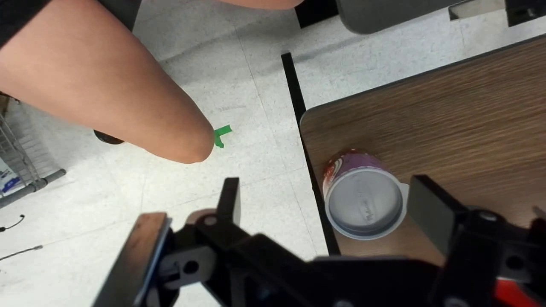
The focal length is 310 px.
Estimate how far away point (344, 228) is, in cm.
24.4
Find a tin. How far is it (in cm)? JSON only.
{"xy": [366, 205], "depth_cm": 24.0}
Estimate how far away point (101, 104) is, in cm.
49.4
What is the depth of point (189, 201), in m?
1.13
